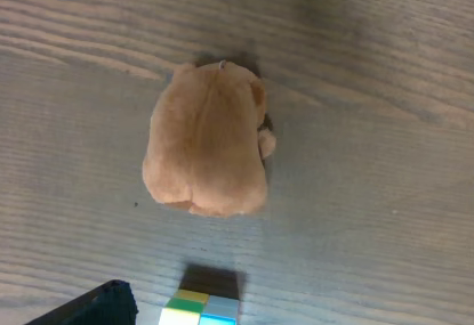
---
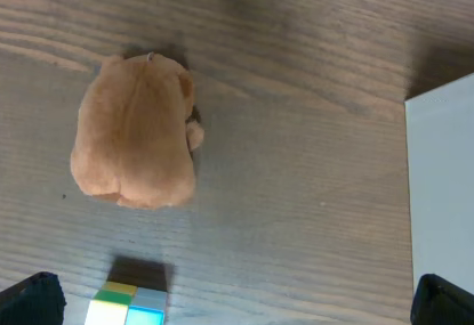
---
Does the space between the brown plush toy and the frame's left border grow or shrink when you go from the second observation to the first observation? grow
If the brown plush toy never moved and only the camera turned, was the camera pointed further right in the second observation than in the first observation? yes
